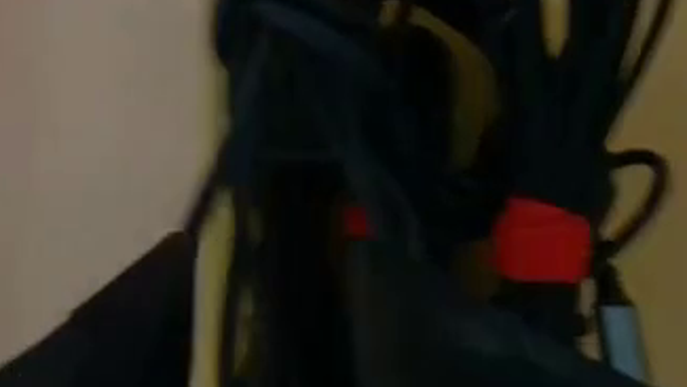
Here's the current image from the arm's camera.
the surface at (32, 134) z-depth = 207 mm
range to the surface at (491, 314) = 82 mm
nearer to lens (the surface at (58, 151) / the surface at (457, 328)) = The surface at (457, 328)
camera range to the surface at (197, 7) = 217 mm
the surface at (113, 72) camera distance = 212 mm
